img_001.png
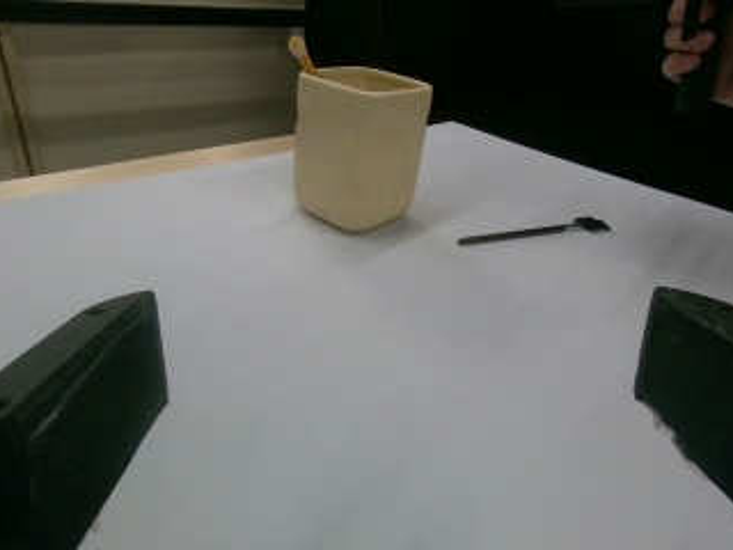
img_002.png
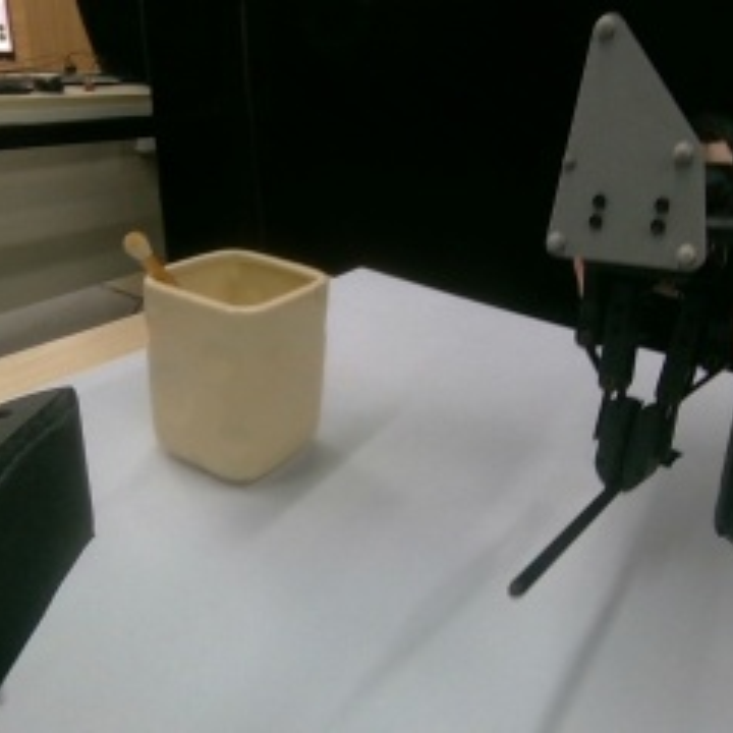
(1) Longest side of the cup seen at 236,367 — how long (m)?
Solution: 0.138
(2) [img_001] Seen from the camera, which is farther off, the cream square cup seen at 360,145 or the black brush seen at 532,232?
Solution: black brush
